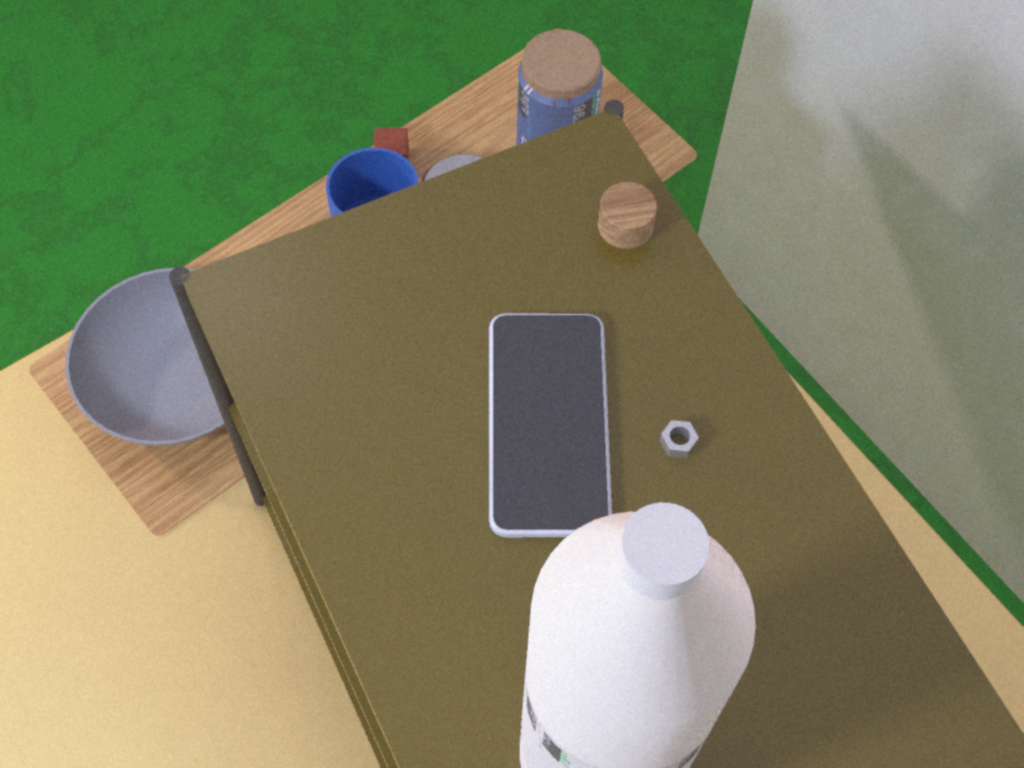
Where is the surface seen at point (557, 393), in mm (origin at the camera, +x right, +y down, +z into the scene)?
(27, 6, 848)

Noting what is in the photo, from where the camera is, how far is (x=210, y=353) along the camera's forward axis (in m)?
0.972

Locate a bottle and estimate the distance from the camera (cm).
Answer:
(633,643), 50.7 cm

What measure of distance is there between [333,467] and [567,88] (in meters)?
0.539

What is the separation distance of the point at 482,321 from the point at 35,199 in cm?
146.6

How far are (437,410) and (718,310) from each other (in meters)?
0.190

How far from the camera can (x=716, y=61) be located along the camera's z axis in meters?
2.285

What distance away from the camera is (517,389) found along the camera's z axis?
849 millimetres

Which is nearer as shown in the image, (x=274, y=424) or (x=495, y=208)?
(x=274, y=424)

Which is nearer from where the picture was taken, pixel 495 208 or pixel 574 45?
pixel 495 208

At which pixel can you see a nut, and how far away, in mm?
(682,430), 841 mm

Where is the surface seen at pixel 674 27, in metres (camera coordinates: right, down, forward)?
(0.268, -0.588, 2.317)

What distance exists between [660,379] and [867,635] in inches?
7.67

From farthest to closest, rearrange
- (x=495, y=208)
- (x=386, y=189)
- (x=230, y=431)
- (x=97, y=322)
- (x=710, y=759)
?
(x=386, y=189)
(x=97, y=322)
(x=230, y=431)
(x=495, y=208)
(x=710, y=759)

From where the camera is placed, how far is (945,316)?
1.661 metres

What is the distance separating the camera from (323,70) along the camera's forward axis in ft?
7.431

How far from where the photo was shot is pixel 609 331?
87.8cm

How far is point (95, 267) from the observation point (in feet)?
6.844

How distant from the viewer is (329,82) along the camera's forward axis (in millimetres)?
2254
